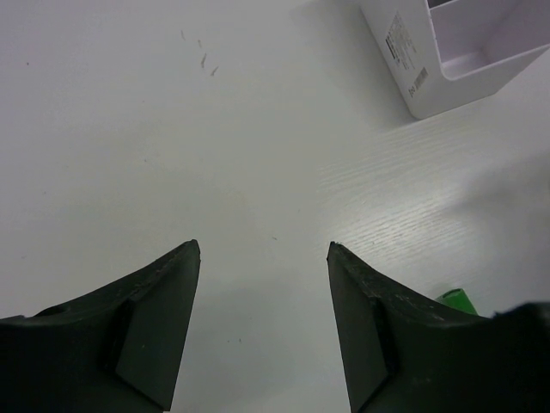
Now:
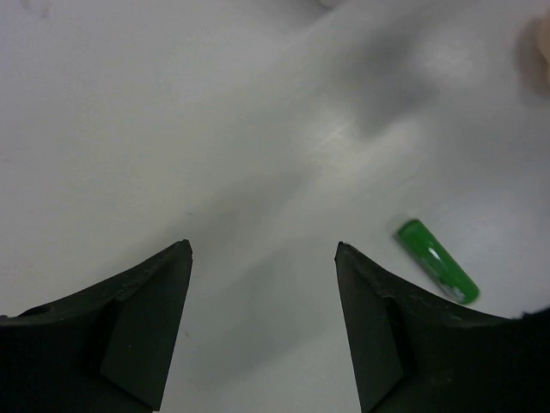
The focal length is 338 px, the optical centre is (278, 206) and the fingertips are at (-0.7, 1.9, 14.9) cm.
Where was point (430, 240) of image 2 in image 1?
[470, 307]
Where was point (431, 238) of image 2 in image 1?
[470, 306]
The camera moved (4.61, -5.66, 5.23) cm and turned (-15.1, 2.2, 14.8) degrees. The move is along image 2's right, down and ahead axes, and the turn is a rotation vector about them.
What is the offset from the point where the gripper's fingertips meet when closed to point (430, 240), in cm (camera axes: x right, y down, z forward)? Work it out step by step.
In image 1: (470, 307)
Lens distortion: small
With the camera's turn undone = (470, 307) rotated by (15.1, -2.2, -14.8) degrees = (456, 167)
Disparity in y = 167 - 240 = -73 px
Pixels from centre = 167 - 206 = -39 px
Depth = (focal length · move down - pixels from centre · move ahead) / disparity = (338 · (-5.66) - (-39) · 5.23) / (-73) = (-1913.08 - (-203.97)) / (-73) = -1709.11 / (-73) = 23.4 cm
Right of the camera ≈ 10.7 cm
Down from the camera ≈ 2.4 cm
Offset = (right, down, depth) - fingertips = (10.7, 2.4, 23.4) - (-0.7, 1.9, 14.9) = (11.4, 0.5, 8.5) cm
Between the fingers? no
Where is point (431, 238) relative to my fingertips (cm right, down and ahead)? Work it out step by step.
In image 1: (470, 306)
Lens distortion: small
With the camera's turn undone = (470, 306) rotated by (15.1, -2.2, -14.8) degrees = (456, 166)
Disparity in y = 166 - 238 = -72 px
Pixels from centre = 166 - 206 = -40 px
Depth = (focal length · move down - pixels from centre · move ahead) / disparity = (338 · (-5.66) - (-40) · 5.23) / (-72) = (-1913.08 - (-209.2)) / (-72) = -1703.88 / (-72) = 23.7 cm
Right of the camera = (x - centre x) · depth / focal length = (431 - 278) · 23.7 / 338 = 10.7 cm
Down from the camera = (y - centre y) · depth / focal length = (238 - 206) · 23.7 / 338 = 2.2 cm
Offset = (right, down, depth) - fingertips = (10.7, 2.2, 23.7) - (-0.7, 1.9, 14.9) = (11.4, 0.3, 8.8) cm
Between the fingers? no
